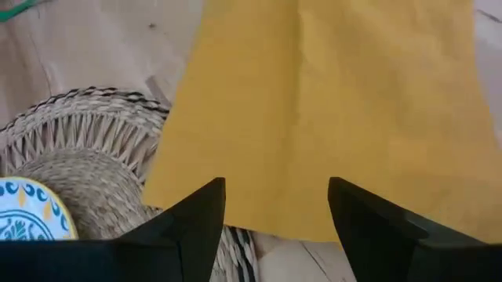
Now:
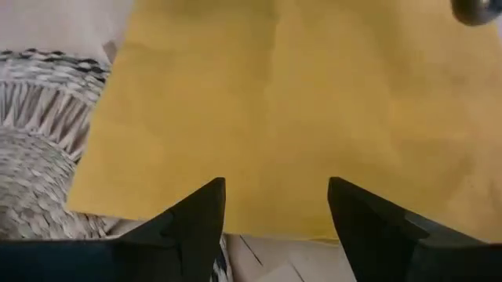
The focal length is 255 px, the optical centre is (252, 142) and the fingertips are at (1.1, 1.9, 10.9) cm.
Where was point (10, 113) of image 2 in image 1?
[80, 137]
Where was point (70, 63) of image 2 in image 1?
[122, 96]
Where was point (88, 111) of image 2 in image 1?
[139, 132]
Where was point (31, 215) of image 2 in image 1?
[104, 212]
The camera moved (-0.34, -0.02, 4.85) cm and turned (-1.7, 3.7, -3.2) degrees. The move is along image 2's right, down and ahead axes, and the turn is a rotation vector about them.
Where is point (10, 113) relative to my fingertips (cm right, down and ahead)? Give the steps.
In image 1: (80, 137)
Lens distortion: small
Corrected for the turn = (80, 137) rotated by (1.7, -3.7, 3.2) degrees = (55, 118)
Disparity in x = 55 - 10 = 45 px
Pixels from centre = 55 - 252 = -197 px
Depth = (focal length · move right - pixels from centre · move ahead) / disparity = (255 · (-0.34) - (-197) · 4.85) / 45 = (-86.7 - (-955.45)) / 45 = 868.75 / 45 = 19.3 cm
Right of the camera ≈ -18.5 cm
Down from the camera ≈ -2.2 cm
Offset = (right, down, depth) - fingertips = (-18.5, -2.2, 19.3) - (1.1, 1.9, 10.9) = (-19.6, -4.1, 8.4) cm
Between the fingers? no
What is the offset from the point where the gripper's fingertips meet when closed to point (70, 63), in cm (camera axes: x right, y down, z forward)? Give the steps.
In image 1: (122, 96)
Lens distortion: small
Corrected for the turn = (122, 96) rotated by (1.7, -3.7, 3.2) degrees = (103, 78)
Disparity in x = 103 - 70 = 33 px
Pixels from centre = 103 - 252 = -149 px
Depth = (focal length · move right - pixels from centre · move ahead) / disparity = (255 · (-0.34) - (-149) · 4.85) / 33 = (-86.7 - (-722.65)) / 33 = 635.95 / 33 = 19.3 cm
Right of the camera ≈ -14.0 cm
Down from the camera ≈ -6.0 cm
Offset = (right, down, depth) - fingertips = (-14.0, -6.0, 19.3) - (1.1, 1.9, 10.9) = (-15.1, -7.9, 8.4) cm
Between the fingers? no
